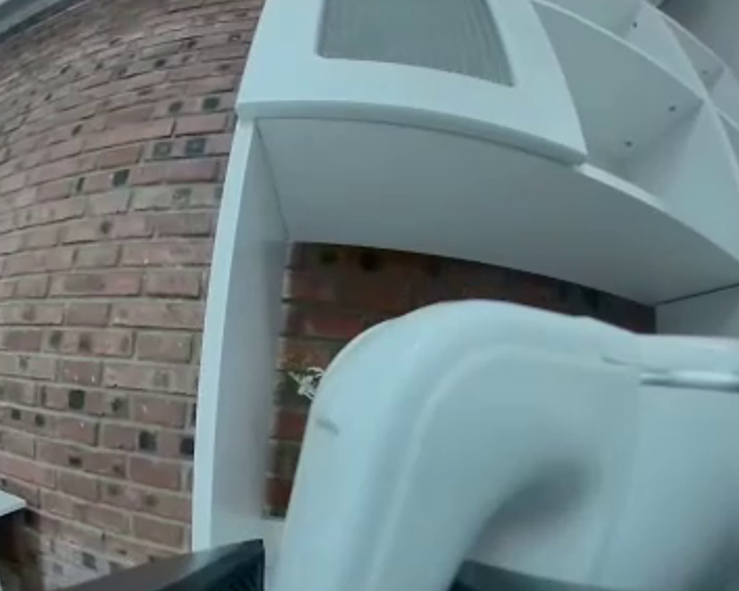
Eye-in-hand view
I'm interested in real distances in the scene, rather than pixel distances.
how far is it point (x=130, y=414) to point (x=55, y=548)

0.41 m

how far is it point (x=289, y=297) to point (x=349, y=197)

0.23 m

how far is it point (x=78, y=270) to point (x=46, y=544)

0.63 m

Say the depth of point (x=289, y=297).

0.54 m

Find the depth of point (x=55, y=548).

0.33 m

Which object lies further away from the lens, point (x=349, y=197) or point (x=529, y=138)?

Point (x=349, y=197)

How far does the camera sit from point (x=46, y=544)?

0.33 m

